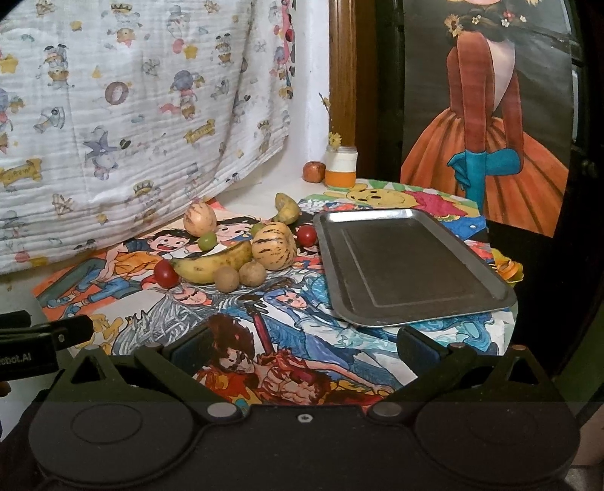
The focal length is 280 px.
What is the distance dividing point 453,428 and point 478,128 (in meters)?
0.938

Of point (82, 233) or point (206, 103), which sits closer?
point (82, 233)

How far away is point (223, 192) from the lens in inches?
21.43

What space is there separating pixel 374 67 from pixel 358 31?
0.167 metres

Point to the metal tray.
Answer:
(411, 264)

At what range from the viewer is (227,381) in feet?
0.559

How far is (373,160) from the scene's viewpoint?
888mm

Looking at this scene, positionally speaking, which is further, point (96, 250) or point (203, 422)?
point (96, 250)

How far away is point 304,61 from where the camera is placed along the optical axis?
651 millimetres

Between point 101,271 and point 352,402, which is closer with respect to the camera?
point 352,402

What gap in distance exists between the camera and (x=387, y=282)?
300 millimetres

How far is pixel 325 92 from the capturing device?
695 mm

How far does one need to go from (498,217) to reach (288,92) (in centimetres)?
74.9

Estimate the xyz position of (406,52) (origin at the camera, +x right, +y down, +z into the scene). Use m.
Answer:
(0.331, -0.677, 0.691)

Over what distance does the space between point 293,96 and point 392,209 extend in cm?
43.2

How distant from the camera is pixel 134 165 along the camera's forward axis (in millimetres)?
332

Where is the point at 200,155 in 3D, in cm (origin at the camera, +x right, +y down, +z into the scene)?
(-17.7, -17.8, 43.6)

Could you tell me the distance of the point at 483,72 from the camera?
23.43 inches
